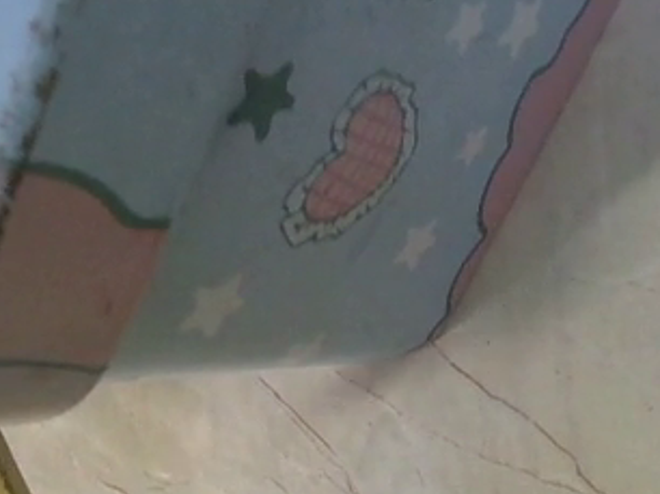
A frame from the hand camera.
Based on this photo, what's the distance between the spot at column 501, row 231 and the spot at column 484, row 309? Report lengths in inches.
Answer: 0.4 inches
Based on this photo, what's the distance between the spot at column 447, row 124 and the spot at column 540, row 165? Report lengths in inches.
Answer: 1.0 inches
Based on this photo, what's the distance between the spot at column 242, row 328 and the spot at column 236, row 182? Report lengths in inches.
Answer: 0.7 inches
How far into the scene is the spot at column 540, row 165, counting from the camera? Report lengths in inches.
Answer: 4.3 inches
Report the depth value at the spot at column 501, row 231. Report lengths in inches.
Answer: 4.4 inches
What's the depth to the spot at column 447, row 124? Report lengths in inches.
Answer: 3.5 inches
